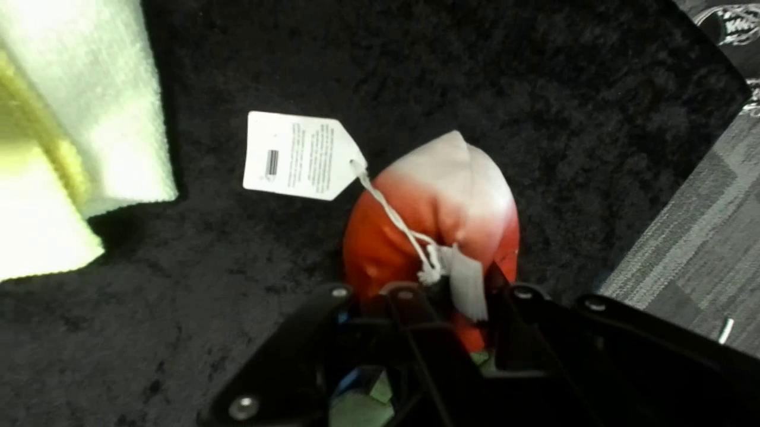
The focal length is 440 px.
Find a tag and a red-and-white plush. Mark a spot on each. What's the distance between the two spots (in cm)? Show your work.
Tag: pixel (299, 155), depth ~ 17.8 cm
Red-and-white plush: pixel (439, 205), depth ~ 14.4 cm
Difference in the image plane ~ 5.7 cm
Depth difference = 17.8 - 14.4 = 3.4 cm
Total distance = sqrt(difference in the image plane**2 + depth difference**2) = sqrt(5.7**2 + 3.4**2) = 6.6 cm
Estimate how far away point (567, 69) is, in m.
0.199
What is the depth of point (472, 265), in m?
0.137
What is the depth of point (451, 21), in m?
0.187
